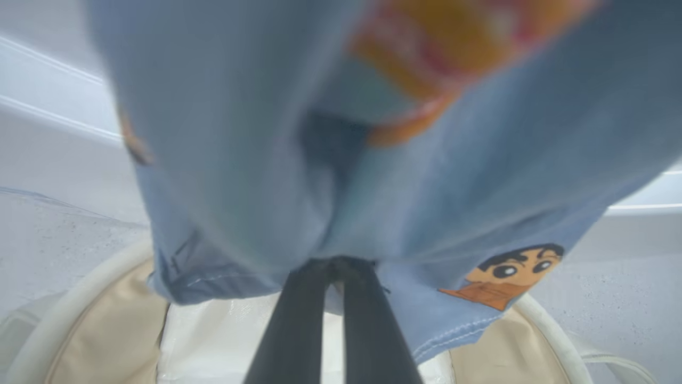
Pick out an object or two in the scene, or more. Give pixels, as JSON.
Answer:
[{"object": "clothes", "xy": [240, 160]}]

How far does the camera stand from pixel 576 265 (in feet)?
1.431

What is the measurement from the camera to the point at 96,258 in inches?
10.80

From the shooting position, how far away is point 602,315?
1.356ft

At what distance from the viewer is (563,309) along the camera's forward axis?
405 millimetres
